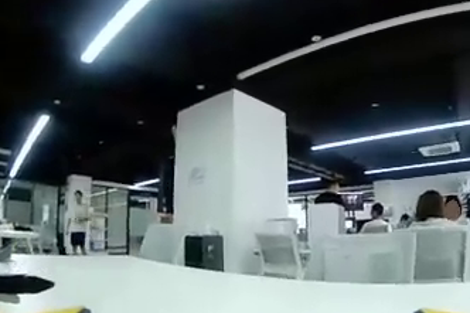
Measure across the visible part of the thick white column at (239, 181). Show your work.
True size ≈ 139.4 cm
Edges: (174, 181), (286, 181)
Apparent size = 286 - 174 = 112 px
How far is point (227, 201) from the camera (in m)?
3.132
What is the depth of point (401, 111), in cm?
410.4
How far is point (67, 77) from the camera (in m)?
3.135
